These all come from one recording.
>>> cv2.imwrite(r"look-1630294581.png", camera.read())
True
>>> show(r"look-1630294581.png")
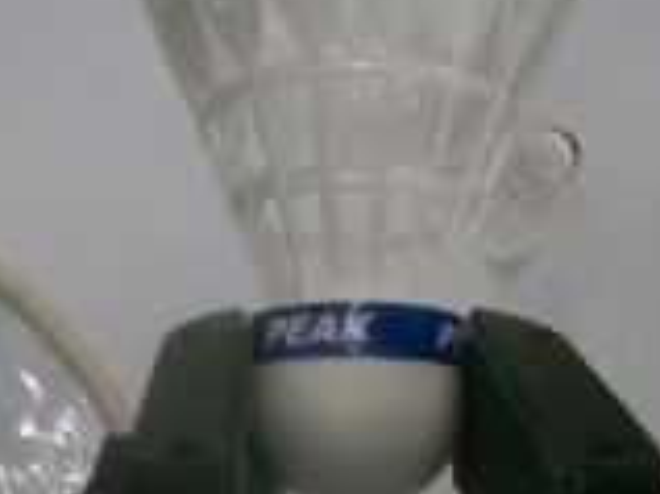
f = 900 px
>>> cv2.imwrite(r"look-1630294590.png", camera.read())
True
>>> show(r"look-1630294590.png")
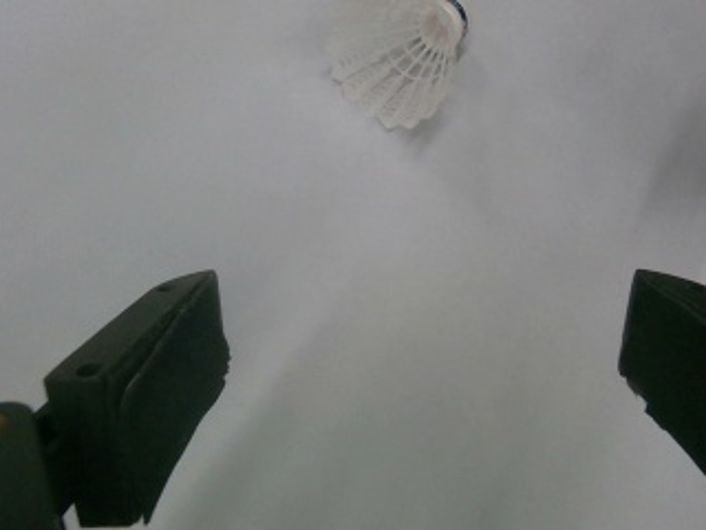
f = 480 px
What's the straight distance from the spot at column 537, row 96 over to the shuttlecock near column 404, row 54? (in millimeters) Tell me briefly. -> Approximately 79 mm.
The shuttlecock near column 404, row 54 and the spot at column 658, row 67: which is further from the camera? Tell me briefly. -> The spot at column 658, row 67, I'd say.
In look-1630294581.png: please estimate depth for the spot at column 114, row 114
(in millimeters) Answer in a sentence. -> It's 404 mm away.
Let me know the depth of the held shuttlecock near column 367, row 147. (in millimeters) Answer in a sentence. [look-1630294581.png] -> It's about 95 mm away.
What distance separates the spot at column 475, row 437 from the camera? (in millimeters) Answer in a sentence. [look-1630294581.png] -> I'd say 96 mm.
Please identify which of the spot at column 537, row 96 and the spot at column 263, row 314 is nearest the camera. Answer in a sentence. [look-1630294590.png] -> Pretty sure it's the spot at column 263, row 314.
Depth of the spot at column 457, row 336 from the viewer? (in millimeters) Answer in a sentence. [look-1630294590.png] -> The depth is 208 mm.
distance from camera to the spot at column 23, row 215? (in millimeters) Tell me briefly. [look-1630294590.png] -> 186 mm, roughly.
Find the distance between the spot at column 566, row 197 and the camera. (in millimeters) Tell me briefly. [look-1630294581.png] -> 468 mm or so.
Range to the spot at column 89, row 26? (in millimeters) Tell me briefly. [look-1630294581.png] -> 417 mm from the camera.
